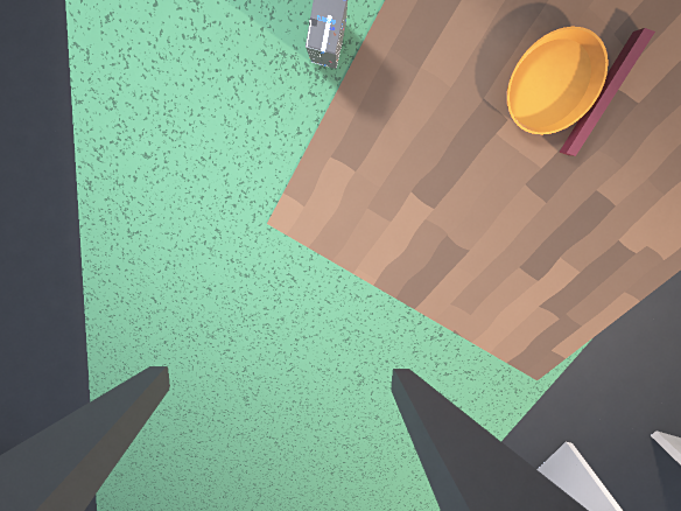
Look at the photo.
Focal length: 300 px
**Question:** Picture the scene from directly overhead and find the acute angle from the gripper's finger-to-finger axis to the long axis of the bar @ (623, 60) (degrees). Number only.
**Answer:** 75

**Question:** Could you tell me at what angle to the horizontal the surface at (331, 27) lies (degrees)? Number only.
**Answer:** 0

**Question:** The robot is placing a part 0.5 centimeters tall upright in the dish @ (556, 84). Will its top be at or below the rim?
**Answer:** Yes.

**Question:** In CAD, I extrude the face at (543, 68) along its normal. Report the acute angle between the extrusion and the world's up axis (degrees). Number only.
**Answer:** 0

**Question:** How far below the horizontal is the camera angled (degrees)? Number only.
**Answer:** 69

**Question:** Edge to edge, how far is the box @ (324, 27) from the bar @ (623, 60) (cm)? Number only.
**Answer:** 22.1

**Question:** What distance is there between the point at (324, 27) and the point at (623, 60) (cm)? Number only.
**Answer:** 24.5

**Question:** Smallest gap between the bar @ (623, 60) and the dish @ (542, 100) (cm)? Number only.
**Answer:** 0.5

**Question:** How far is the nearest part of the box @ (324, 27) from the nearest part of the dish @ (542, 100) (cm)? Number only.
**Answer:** 14.4

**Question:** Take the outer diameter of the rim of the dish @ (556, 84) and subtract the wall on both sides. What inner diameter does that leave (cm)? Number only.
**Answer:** 7.2

